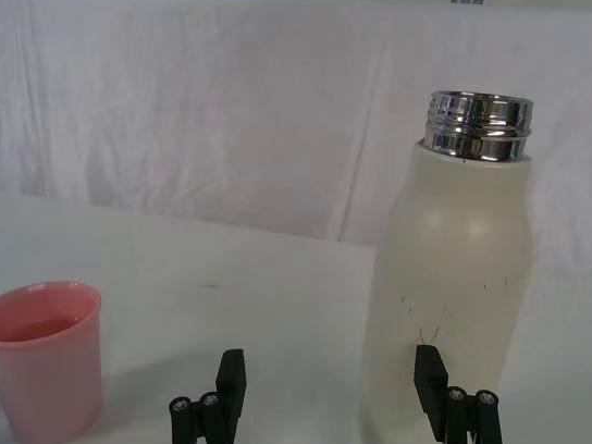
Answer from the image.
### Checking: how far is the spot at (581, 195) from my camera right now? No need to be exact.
54 centimetres

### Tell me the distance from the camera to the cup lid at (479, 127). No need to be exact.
15 centimetres

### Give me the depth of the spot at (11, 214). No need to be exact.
64 centimetres

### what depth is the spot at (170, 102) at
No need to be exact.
64 centimetres

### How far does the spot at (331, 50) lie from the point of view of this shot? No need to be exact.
56 centimetres

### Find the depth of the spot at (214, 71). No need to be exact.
61 centimetres

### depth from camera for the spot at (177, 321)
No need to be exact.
40 centimetres

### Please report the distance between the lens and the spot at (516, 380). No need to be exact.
34 centimetres

